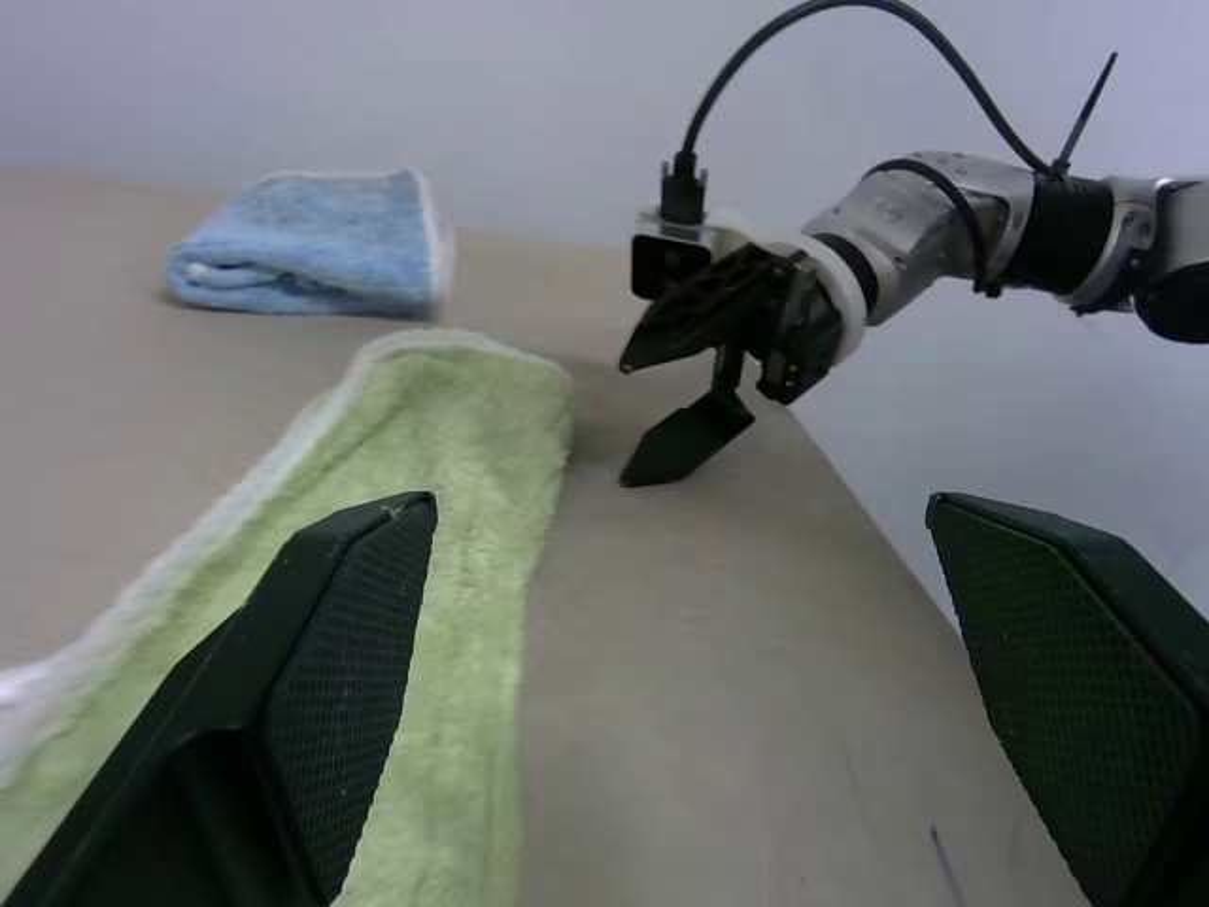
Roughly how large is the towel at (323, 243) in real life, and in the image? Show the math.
Physical size ≈ 13.9 cm
Edges: (180, 243), (452, 243)
Size in the image = 452 - 180 = 272 px
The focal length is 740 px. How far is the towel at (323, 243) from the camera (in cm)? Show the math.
Distance = focal length · physical size / size in the image = 740 · 13.9 / 272 = 37.8 cm
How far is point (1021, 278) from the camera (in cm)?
34.2
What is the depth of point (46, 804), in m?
0.139
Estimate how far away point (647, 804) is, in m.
0.167
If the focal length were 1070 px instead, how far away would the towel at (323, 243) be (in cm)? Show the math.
Distance = focal length · physical size / size in the image = 1070 · 13.9 / 272 = 54.7 cm
